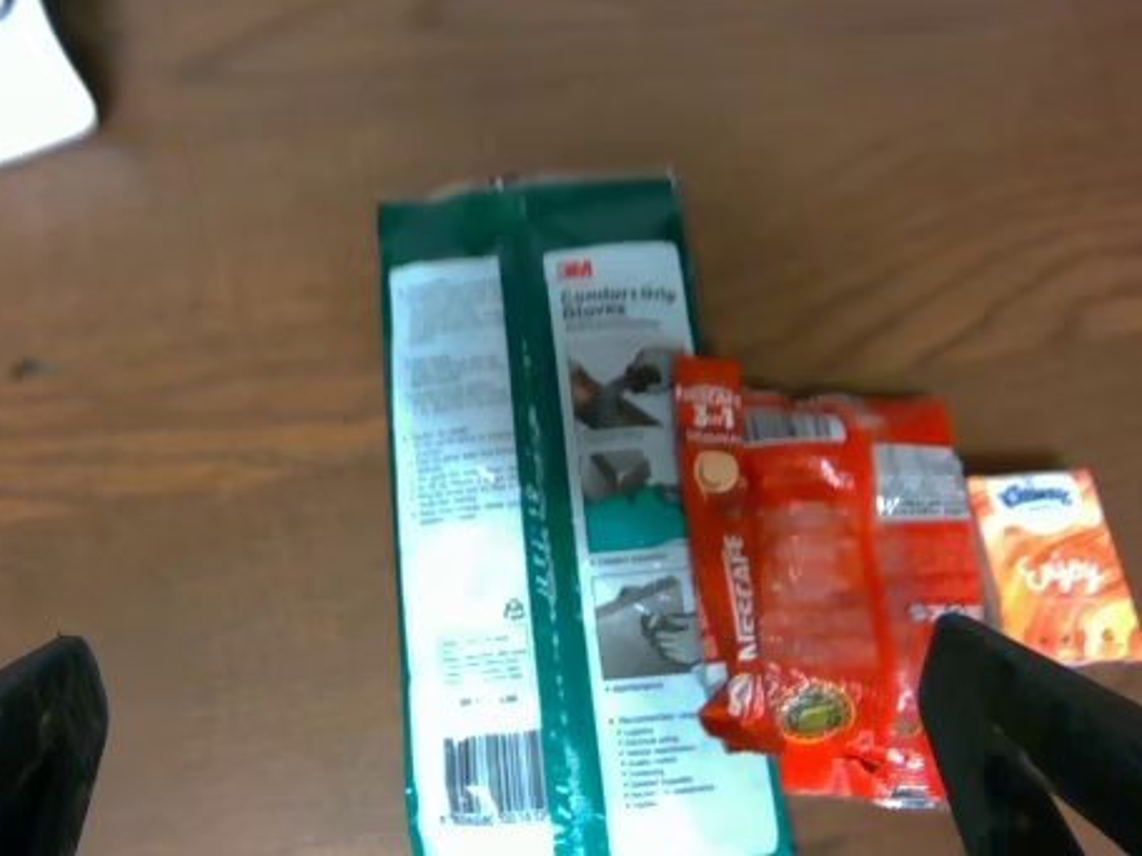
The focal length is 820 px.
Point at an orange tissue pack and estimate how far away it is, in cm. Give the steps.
Location: (1055, 564)
Edges: (984, 580), (1117, 558)
Apparent size = sqrt((1117 - 984)^2 + (580 - 558)^2) = 135 px
Real size: about 5.4 cm
Depth = focal length * real size / apparent size = 820 * 5.4 / 135 = 32.8 cm
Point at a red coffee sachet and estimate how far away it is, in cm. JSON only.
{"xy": [807, 579], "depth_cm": 30.9}
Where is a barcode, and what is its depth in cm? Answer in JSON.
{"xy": [489, 774], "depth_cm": 29.5}
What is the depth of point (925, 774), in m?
0.299
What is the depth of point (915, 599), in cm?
30.6
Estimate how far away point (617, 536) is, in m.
0.313
